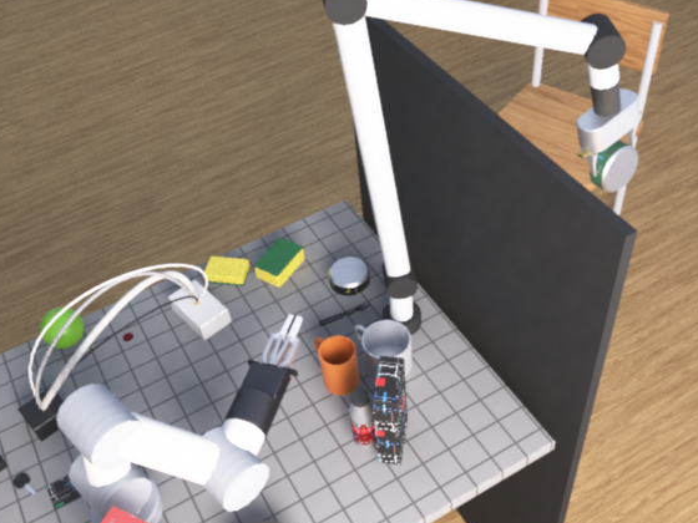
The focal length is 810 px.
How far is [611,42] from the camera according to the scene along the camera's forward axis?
3.849 ft

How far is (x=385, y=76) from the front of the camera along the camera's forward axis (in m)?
1.512

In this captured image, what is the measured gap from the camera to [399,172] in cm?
164.6

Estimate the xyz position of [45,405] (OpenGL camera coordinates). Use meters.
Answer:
(-0.553, -0.263, -1.489)

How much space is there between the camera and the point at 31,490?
1.434 m

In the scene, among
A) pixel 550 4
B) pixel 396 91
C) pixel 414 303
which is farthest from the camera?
pixel 550 4

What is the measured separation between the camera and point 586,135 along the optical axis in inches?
50.62

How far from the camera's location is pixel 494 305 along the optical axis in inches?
59.42

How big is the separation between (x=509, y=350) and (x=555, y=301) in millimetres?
260

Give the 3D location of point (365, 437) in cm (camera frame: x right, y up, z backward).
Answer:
(2.9, -30.6, -140.5)

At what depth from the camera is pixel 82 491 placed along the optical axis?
1.283 m

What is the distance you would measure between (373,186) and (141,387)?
62.1cm

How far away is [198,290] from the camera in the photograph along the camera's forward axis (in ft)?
5.469

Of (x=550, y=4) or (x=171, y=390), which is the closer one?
(x=171, y=390)

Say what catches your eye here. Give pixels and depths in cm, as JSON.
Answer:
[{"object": "can", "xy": [349, 277], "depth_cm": 166.8}, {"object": "mug", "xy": [384, 344], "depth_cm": 158.1}, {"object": "sponge", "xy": [279, 262], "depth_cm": 170.7}]

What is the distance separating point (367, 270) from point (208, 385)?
39.3 centimetres

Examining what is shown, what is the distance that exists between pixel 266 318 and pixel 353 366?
0.267 metres

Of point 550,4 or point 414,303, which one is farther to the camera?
point 550,4
